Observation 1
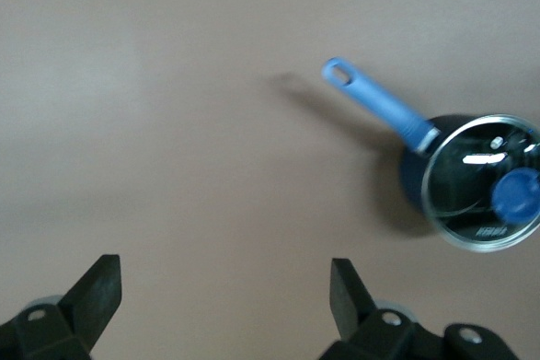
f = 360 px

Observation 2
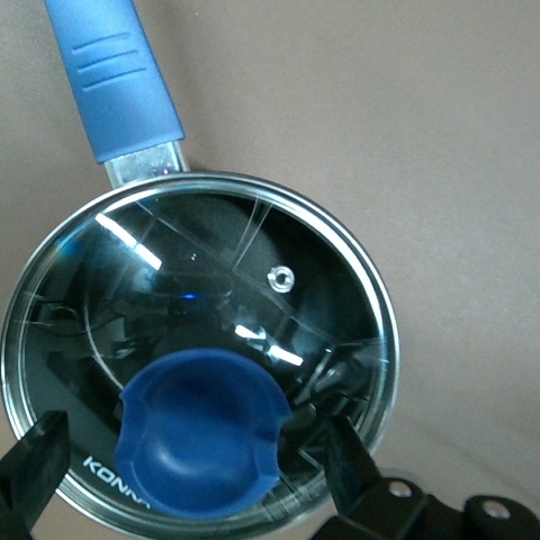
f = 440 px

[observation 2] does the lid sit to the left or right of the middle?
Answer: Left.
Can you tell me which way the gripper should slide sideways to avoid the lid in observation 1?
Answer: Left.
